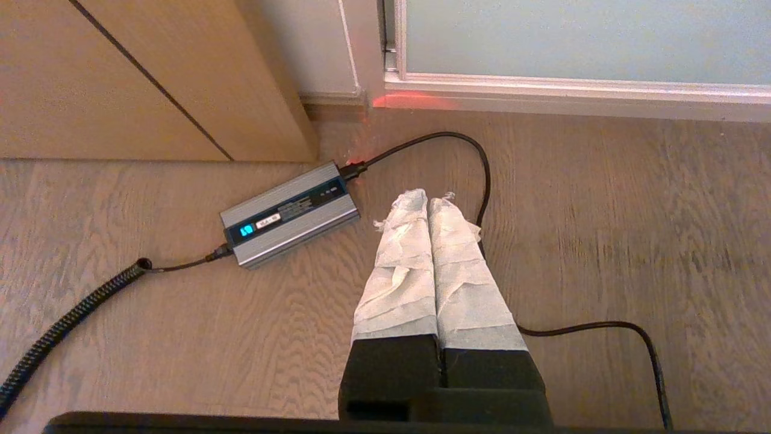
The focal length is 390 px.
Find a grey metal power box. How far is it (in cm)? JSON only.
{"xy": [290, 213], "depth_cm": 67.9}
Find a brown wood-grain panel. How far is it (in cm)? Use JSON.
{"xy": [120, 78], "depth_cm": 50.7}
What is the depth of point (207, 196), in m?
0.756
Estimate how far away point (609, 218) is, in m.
0.692
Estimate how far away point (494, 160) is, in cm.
73.3
